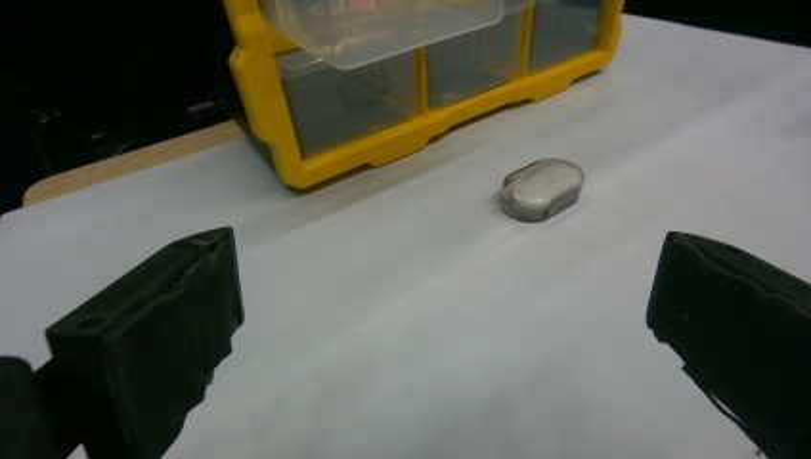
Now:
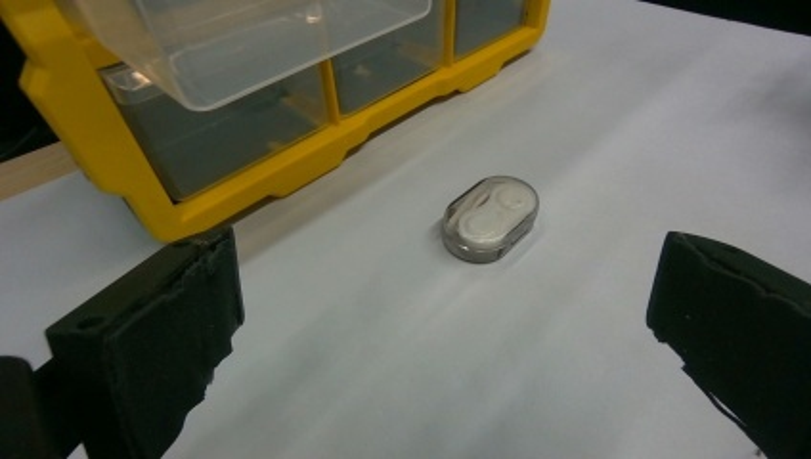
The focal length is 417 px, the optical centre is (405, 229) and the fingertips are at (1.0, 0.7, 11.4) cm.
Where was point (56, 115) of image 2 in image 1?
[246, 80]
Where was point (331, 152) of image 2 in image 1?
[418, 136]
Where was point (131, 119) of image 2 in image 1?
[286, 90]
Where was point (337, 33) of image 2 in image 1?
[432, 30]
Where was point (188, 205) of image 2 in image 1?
[310, 161]
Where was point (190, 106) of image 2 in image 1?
[337, 66]
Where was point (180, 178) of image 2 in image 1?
[306, 142]
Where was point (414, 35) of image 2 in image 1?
[495, 54]
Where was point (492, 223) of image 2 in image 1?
[541, 190]
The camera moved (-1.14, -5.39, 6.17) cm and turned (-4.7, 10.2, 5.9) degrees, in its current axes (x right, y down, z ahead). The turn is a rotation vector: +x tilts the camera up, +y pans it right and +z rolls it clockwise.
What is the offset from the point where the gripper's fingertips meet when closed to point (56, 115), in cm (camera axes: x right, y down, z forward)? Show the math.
In image 1: (246, 80)
Lens distortion: small
Without the rotation = (246, 80) rotated by (4.7, -10.2, -5.9) degrees = (127, 47)
Disparity in x = 127 − 56 = 71 px
Pixels from centre = 127 − 405 = -278 px
Depth = (focal length × move right − pixels from centre × move ahead) ÷ disparity = (417 × (-1.14) − (-278) × 6.17) ÷ 71 = (-475.38 − (-1715.26)) ÷ 71 = 1239.88 ÷ 71 = 17.5 cm
Right of the camera ≈ -14.8 cm
Down from the camera ≈ -4.9 cm
From the fingertips = (right, down, depth) − fingertips = (-14.8, -4.9, 17.5) − (1.0, 0.7, 11.4) = (-15.8, -5.6, 6.1) cm
Would closing now pinch that exact spot? no
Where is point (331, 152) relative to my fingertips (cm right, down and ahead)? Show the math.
In image 1: (418, 136)
Lens distortion: small
Without the rotation = (418, 136) rotated by (4.7, -10.2, -5.9) degrees = (331, 101)
Disparity in y = 101 − 152 = -51 px
Pixels from centre = 101 − 229 = -128 px
Depth = (focal length × move down − pixels from centre × move ahead) ÷ disparity = (417 × (-5.39) − (-128) × 6.17) ÷ (-51) = (-2247.63 − (-789.76)) ÷ (-51) = -1457.87 ÷ (-51) = 28.6 cm
Right of the camera = (x − centre x) × depth ÷ focal length = (331 − 405) × 28.6 ÷ 417 = -5.1 cm
Down from the camera = (y − centre y) × depth ÷ focal length = (152 − 229) × 28.6 ÷ 417 = -5.3 cm
From the fingertips = (right, down, depth) − fingertips = (-5.1, -5.3, 28.6) − (1.0, 0.7, 11.4) = (-6.1, -6.0, 17.2) cm
Would closing now pinch that exact spot? no
